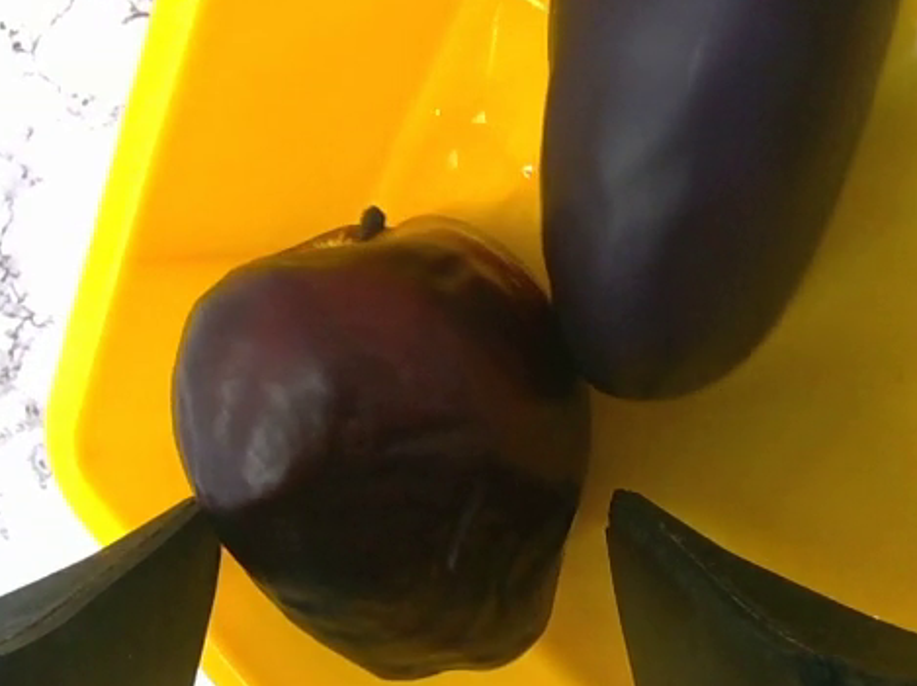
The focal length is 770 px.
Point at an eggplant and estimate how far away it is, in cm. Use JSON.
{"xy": [718, 61], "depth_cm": 8.8}
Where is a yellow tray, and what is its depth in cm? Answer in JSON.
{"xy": [327, 77], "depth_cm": 14.3}
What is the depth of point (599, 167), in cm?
9.8
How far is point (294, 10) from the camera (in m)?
0.130
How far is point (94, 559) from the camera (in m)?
0.105
